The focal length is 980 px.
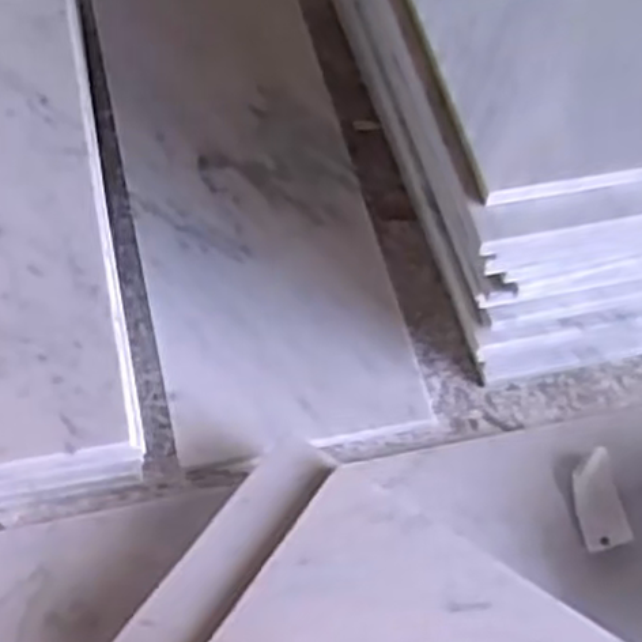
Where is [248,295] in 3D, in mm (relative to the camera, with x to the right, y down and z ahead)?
(-47, -16, 627)

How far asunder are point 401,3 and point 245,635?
342 millimetres

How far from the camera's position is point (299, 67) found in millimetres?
731

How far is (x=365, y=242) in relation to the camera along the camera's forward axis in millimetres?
650

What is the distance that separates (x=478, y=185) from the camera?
48.0 centimetres

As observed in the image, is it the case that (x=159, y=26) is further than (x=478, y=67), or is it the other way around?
(x=159, y=26)

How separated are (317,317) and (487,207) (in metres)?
0.177

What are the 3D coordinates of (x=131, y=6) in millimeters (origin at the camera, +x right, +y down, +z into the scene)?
(-146, -240, 753)

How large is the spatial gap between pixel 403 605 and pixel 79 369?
0.677 ft

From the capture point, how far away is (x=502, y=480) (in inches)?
22.35

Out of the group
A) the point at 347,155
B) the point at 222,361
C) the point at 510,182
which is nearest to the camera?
the point at 510,182

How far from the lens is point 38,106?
614mm

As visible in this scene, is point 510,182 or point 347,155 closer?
point 510,182

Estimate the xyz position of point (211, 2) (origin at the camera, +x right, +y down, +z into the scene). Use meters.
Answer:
(-0.085, -0.243, 0.759)

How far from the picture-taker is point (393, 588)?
1.585ft

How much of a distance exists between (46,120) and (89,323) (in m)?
0.157

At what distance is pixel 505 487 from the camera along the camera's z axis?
22.27 inches

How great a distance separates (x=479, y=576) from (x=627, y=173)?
205mm

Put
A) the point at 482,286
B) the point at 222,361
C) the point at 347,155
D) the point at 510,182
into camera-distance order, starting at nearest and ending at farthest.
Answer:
the point at 510,182 < the point at 482,286 < the point at 222,361 < the point at 347,155

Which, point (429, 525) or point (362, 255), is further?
point (362, 255)

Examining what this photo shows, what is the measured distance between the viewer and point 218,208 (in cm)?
65.8

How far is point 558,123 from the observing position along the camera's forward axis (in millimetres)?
495

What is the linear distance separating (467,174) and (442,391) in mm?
162
